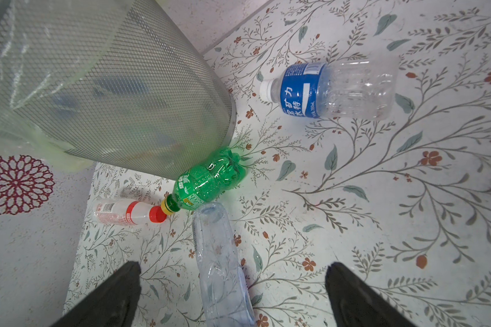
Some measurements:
Operator: What's the fingertip-to-target distance if the target is the green bottle at (x=216, y=176)?
(A) 0.110 m
(B) 0.060 m
(C) 0.202 m
Robot: C
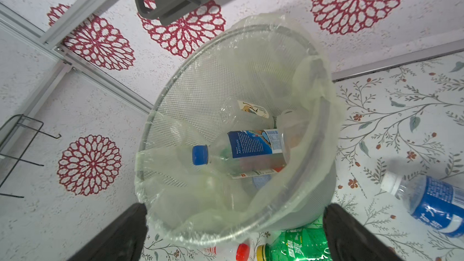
Operator: What's the fingertip-to-target distance if the target is the yellow cap?
(A) 0.633 m
(B) 0.318 m
Robot: B
